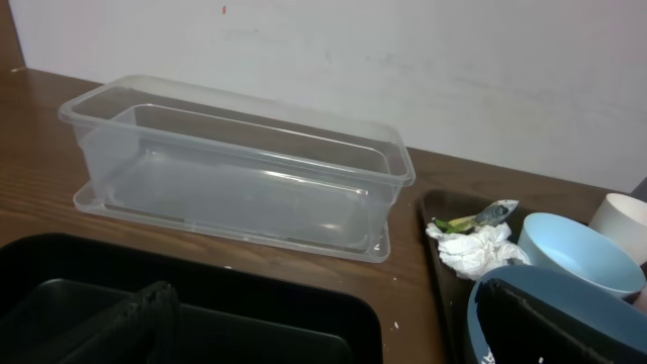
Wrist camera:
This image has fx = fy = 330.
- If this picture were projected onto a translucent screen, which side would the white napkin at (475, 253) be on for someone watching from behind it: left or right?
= left
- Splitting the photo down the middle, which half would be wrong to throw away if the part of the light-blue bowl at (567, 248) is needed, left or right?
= right
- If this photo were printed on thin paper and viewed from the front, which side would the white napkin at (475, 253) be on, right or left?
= right
